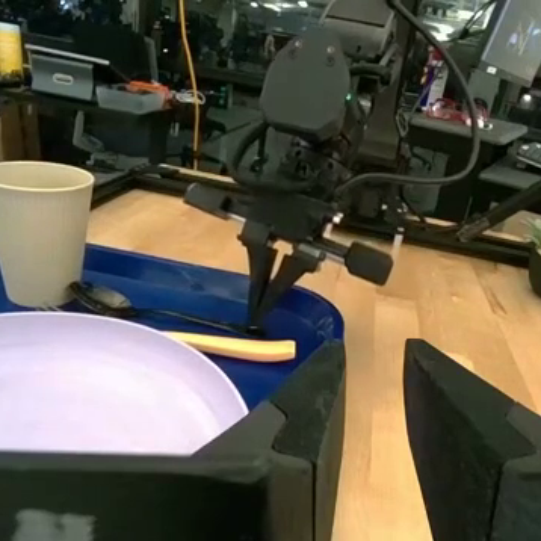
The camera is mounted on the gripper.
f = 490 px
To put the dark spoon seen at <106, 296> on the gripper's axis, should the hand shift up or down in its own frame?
down
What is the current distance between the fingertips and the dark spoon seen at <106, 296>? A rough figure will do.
15 inches
